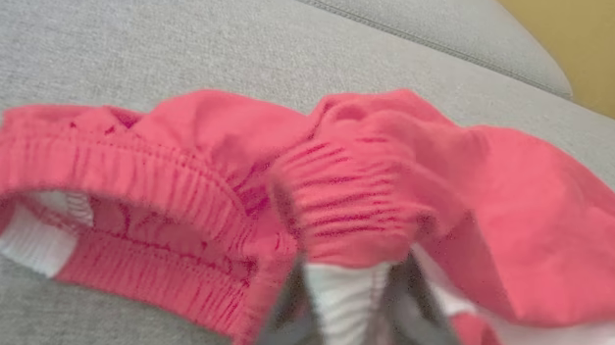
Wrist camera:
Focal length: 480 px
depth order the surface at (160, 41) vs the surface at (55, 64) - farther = The surface at (160, 41)
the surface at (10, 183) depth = 11.3 centimetres
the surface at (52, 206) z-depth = 13.2 centimetres
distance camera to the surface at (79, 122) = 12.9 centimetres
